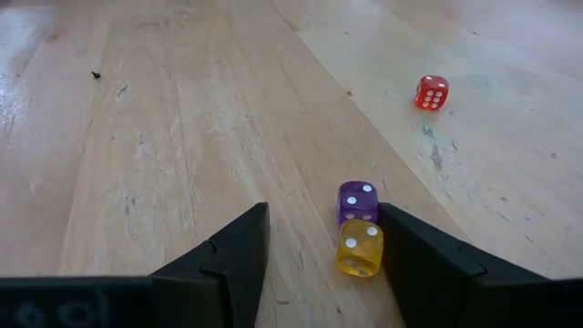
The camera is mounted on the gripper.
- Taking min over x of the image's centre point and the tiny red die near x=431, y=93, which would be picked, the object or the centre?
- the centre
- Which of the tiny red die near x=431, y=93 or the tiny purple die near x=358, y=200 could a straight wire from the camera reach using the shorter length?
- the tiny purple die
